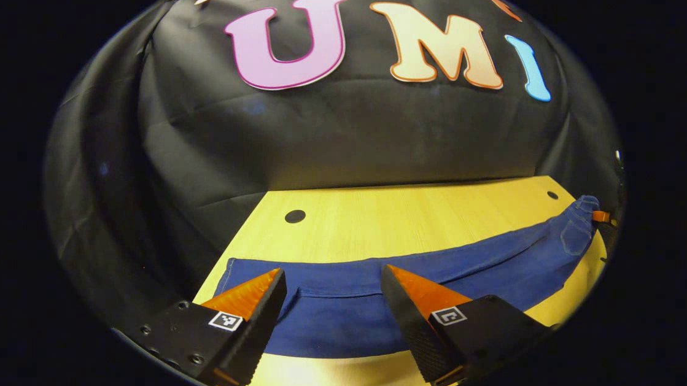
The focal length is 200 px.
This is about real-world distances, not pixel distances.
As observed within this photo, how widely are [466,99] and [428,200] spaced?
323 millimetres

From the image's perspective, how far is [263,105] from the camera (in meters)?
0.41

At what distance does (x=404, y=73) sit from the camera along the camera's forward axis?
1.138ft

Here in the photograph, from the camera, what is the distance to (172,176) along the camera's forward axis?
1.662ft

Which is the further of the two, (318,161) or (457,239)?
(318,161)

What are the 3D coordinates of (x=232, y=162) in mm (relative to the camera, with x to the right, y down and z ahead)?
(-335, -103, 522)

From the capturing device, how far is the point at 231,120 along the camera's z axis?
16.87 inches

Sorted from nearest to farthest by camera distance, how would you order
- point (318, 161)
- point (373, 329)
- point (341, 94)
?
point (373, 329) → point (341, 94) → point (318, 161)

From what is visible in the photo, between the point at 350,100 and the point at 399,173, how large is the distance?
260 millimetres

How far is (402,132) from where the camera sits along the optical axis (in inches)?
17.61

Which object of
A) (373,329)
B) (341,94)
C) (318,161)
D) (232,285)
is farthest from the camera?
(318,161)

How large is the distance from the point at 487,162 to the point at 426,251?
15.62 inches

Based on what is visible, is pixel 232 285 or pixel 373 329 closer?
pixel 373 329

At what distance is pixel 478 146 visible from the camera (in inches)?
17.80

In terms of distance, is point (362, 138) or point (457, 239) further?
point (362, 138)

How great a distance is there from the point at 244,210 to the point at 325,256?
1.457ft

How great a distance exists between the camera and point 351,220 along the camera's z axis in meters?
0.46

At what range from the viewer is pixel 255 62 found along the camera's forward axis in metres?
0.33

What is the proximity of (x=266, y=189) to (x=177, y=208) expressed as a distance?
41.4 centimetres

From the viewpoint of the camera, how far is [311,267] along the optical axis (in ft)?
1.07

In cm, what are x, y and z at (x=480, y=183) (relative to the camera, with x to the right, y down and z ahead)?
(44.6, -3.4, 52.8)

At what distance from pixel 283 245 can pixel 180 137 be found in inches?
19.95

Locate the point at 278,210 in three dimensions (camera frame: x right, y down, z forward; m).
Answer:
(-0.181, 0.057, 0.524)
